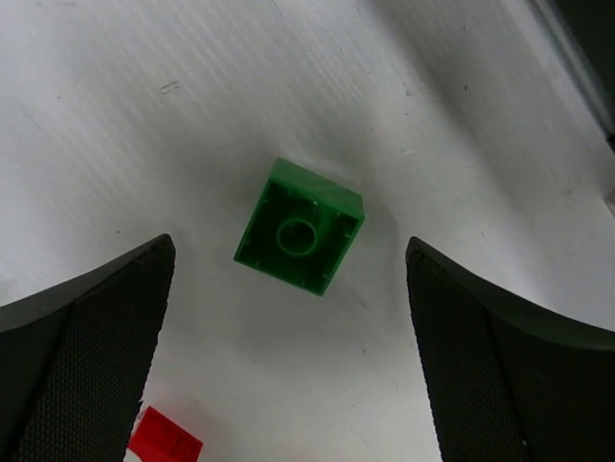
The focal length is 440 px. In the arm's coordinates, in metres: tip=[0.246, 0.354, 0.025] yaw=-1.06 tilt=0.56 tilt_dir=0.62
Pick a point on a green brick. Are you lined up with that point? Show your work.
Green brick: pixel (308, 219)
Spot straight below the gripper: (288, 247)
Error right in the image ≈ 0.007 m
Error up in the image ≈ 0.014 m
Image right, in the arm's axes = (cos(yaw), sin(yaw)) = (cos(-1.06), sin(-1.06)) = (0.489, -0.872)
Image up, in the arm's axes = (-sin(yaw), cos(yaw)) = (0.872, 0.489)
Move = error right · image right + error up · image up = 0.007 · (0.489, -0.872) + 0.014 · (0.872, 0.489) = (0.016, 0.001) m
Goal = tip + move = (0.246, 0.354) + (0.016, 0.001) = (0.262, 0.355) m
Length of the move = √(0.016² + 0.001²) = 0.016 m
Lined up (within 0.02 m)? 0.016 < 0.02, so yes
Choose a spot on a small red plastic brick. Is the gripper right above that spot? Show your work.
Small red plastic brick: pixel (160, 440)
Spot straight below the gripper: (288, 247)
Error right in the image ≈ -0.059 m
Error up in the image ≈ -0.099 m
Image right, in the arm's axes = (cos(yaw), sin(yaw)) = (cos(-1.06), sin(-1.06)) = (0.489, -0.872)
Image up, in the arm's axes = (-sin(yaw), cos(yaw)) = (0.872, 0.489)
Move = error right · image right + error up · image up = -0.059 · (0.489, -0.872) + (-0.099) · (0.872, 0.489) = (-0.115, 0.003) m
Goal = tip + move = (0.246, 0.354) + (-0.115, 0.003) = (0.131, 0.357) m
Length of the move = √((-0.115)² + 0.003²) = 0.115 m
Lined up (within 0.02 m)? 0.115 ≥ 0.02, so no
